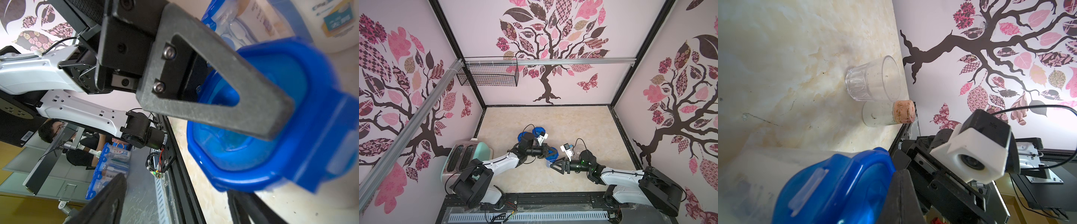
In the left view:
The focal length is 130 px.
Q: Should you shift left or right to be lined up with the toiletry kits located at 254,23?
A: Right
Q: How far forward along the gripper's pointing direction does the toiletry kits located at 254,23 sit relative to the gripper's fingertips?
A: 170mm
